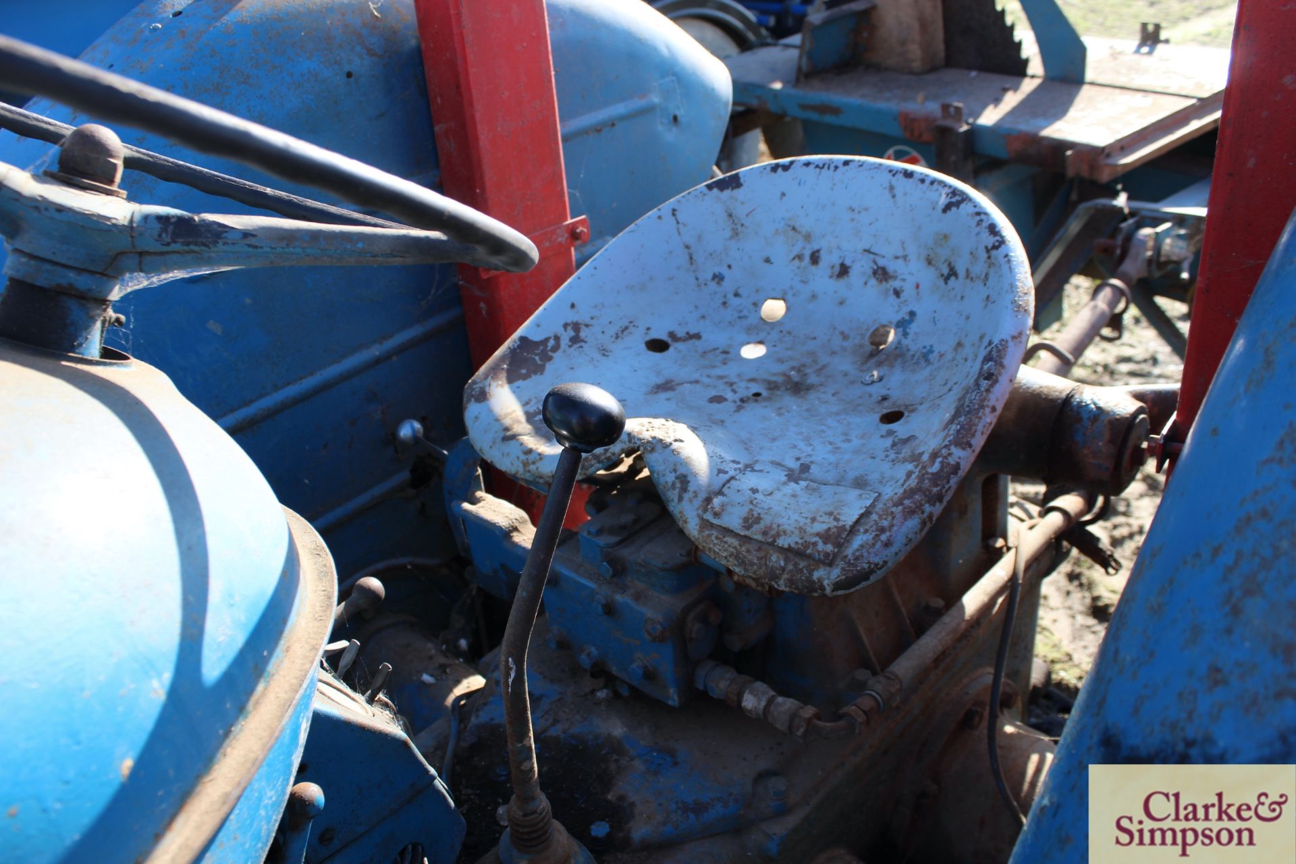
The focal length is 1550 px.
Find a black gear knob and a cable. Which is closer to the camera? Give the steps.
Black gear knob: pixel (583, 416), depth ≈ 84.8 cm
Cable: pixel (1000, 679), depth ≈ 114.8 cm
Depths: 84.8 < 114.8
Closer: black gear knob
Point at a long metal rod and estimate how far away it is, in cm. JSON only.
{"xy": [515, 661], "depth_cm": 89.1}
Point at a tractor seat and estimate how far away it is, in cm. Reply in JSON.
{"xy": [783, 363], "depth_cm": 114.6}
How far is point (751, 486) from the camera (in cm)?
100.6
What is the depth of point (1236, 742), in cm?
73.5
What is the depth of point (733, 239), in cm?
119.8
